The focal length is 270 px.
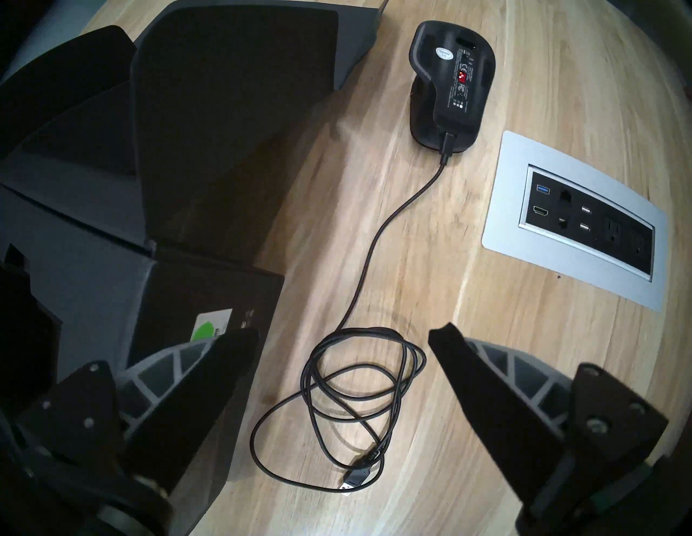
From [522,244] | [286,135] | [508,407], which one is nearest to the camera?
[508,407]

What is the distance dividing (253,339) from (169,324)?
0.109 feet

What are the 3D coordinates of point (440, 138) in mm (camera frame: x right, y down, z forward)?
(81, -101, 210)

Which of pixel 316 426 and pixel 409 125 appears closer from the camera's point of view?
pixel 316 426

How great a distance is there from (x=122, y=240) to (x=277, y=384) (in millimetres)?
179

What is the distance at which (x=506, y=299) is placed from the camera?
0.708 ft

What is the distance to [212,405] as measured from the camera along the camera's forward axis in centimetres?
7.7

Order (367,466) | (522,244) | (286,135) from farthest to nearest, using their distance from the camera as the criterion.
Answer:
(286,135) > (522,244) > (367,466)

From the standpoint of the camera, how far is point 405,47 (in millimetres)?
249

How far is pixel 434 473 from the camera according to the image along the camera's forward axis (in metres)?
0.203

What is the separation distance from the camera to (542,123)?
0.757 feet

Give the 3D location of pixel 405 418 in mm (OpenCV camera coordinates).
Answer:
(53, 134, 211)

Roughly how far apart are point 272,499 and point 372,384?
0.493ft

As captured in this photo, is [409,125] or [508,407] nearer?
[508,407]

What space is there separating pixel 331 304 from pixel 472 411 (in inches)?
6.19

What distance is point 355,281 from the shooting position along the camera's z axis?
0.741 feet

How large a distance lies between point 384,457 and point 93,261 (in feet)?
0.812

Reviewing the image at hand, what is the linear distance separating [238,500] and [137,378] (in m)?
0.254

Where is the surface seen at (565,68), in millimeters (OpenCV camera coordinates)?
(264, -228, 237)

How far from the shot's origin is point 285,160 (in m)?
0.242

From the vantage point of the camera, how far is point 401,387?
0.693 ft

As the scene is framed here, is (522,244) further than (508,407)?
Yes

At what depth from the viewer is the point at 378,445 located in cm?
20.3
